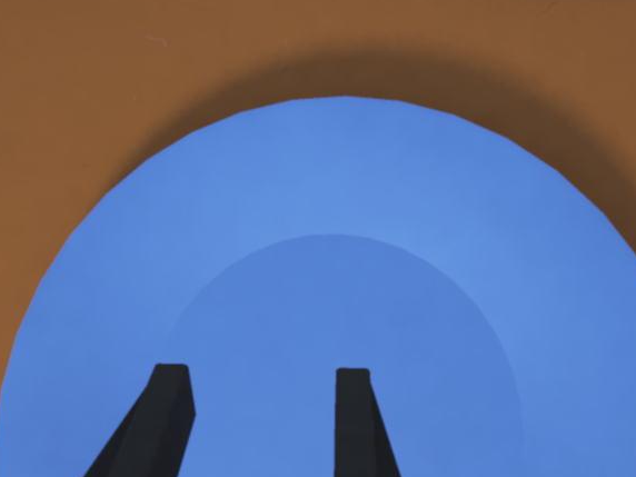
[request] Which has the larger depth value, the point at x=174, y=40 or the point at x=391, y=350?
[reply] The point at x=174, y=40.
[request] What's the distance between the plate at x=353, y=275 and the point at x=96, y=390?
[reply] 9.7 cm.
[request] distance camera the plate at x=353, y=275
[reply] 18.5 cm.
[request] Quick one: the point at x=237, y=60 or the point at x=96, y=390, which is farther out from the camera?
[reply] The point at x=237, y=60.
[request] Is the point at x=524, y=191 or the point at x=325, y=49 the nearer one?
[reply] The point at x=524, y=191.
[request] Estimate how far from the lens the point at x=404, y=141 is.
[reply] 18.2 cm.
